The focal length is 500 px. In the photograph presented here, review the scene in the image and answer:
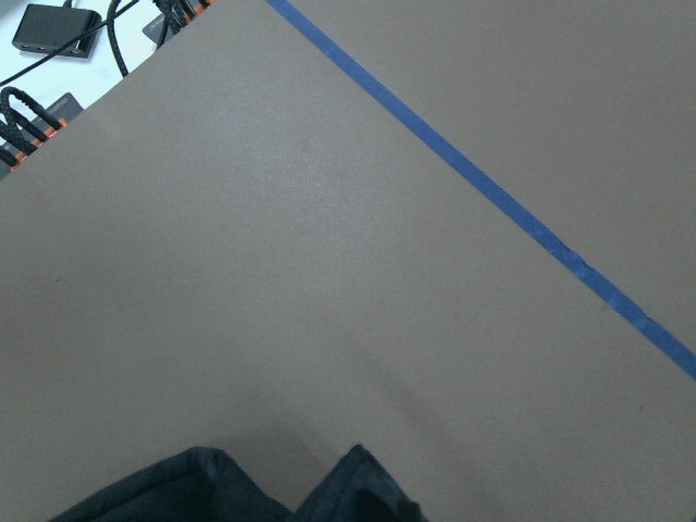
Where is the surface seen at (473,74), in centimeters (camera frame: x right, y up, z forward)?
(7.6, 11.3, 30.8)

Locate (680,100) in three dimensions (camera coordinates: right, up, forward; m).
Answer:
(0.193, 0.093, 0.291)

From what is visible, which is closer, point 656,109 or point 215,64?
point 656,109

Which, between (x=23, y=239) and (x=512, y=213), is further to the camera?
(x=23, y=239)

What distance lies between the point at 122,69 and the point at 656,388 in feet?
1.305

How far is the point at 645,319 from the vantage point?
26.0 cm

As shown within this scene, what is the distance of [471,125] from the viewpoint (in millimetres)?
299

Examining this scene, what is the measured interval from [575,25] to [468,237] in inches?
6.12

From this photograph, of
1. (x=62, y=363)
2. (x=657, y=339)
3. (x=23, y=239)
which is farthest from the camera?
(x=23, y=239)

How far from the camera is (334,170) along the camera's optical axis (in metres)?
0.299

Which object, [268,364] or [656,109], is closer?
[268,364]

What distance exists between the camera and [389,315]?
0.272 meters

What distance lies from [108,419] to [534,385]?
22.4 cm

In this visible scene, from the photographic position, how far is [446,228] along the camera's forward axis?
0.929 feet

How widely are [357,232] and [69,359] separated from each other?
0.576 ft

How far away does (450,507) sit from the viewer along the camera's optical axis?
244 mm

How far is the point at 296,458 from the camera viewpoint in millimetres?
256

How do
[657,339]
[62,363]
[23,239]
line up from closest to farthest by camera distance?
[657,339], [62,363], [23,239]

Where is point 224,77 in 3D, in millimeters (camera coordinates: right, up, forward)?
(-80, 117, 324)

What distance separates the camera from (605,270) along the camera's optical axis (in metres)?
0.269

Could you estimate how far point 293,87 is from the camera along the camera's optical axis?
318mm

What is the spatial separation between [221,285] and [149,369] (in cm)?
5.9

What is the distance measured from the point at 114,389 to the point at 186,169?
0.439 feet
